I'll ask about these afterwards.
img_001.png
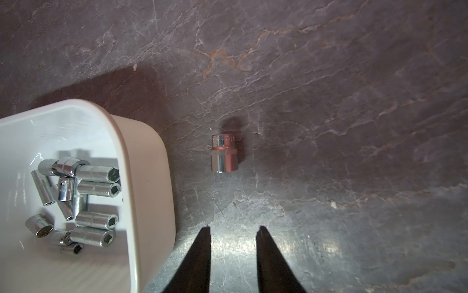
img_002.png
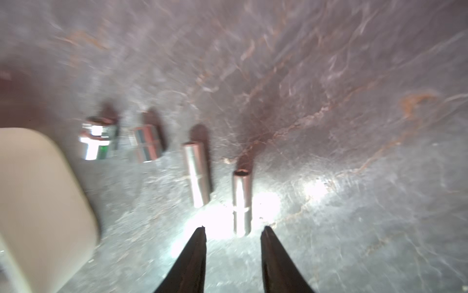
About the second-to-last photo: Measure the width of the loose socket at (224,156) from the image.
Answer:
2.3 centimetres.
